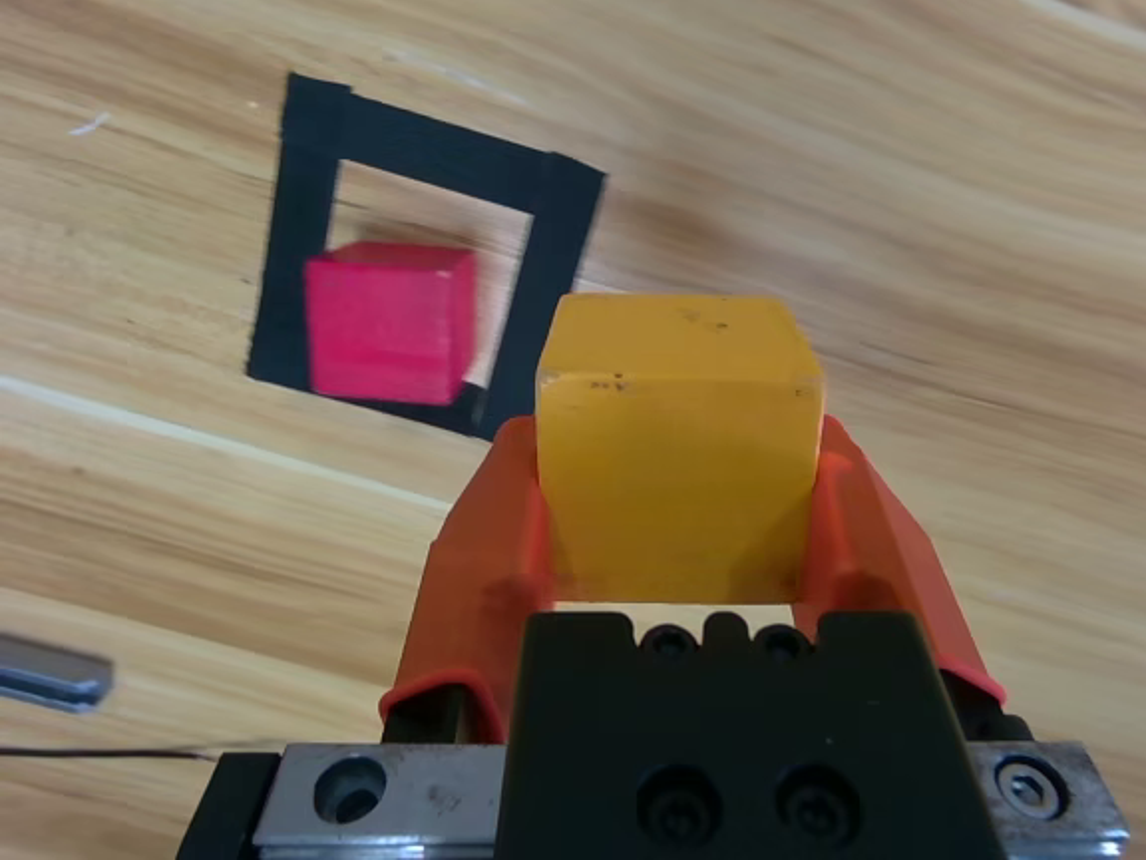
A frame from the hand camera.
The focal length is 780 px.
Width across the red cube, please.
Answer: approx. 5.3 centimetres
Estimate depth: the red cube.
Answer: approx. 22.4 centimetres
How far does the black tape square lie from the point of view of this shot?
Answer: approx. 24.8 centimetres
